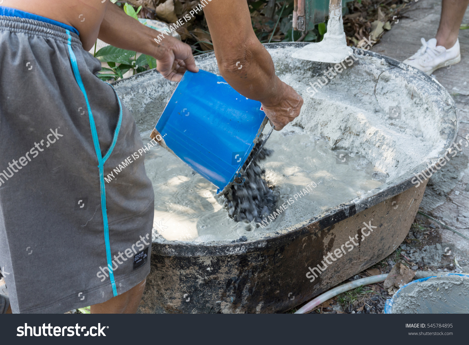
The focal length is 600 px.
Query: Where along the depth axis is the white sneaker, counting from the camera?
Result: About 251 cm.
